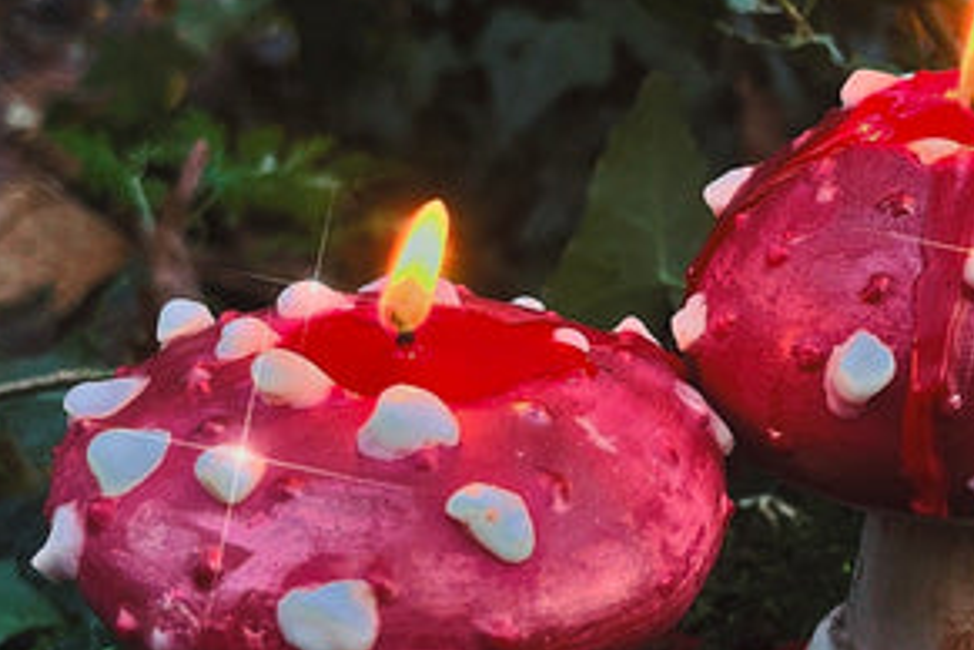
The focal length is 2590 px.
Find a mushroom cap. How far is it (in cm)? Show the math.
Pixel: (386, 500)
Endpoints: (51, 507), (721, 487)
Size in the image = sqrt((721 - 51)**2 + (507 - 487)**2) = 670 px
Actual size ~ 6.6 cm
Distance = focal length * actual size / size in the image = 2590 * 6.6 / 670 = 25.5 cm
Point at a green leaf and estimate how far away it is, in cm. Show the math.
Pixel: (637, 216)
Endpoints: (604, 323), (674, 85)
Size in the image = sqrt((674 - 604)**2 + (323 - 85)**2) = 248 px
Actual size ~ 3.4 cm
Distance = focal length * actual size / size in the image = 2590 * 3.4 / 248 = 35.5 cm
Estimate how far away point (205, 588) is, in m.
0.249
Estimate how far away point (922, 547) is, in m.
0.305
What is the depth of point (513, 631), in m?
0.249
